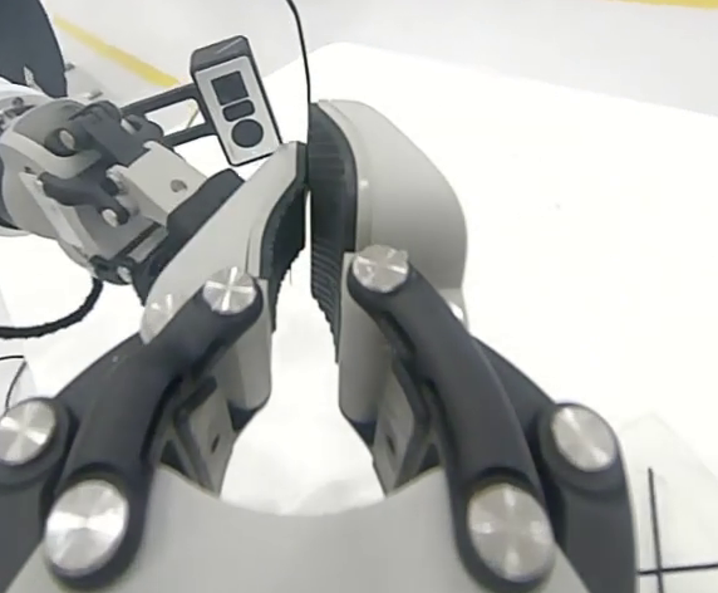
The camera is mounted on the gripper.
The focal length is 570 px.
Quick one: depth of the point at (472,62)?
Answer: 213.4 cm
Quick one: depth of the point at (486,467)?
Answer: 7.2 cm
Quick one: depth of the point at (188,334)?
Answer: 8.3 cm
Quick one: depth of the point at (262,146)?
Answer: 30.3 cm
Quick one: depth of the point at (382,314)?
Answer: 8.7 cm
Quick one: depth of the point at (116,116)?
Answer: 20.1 cm
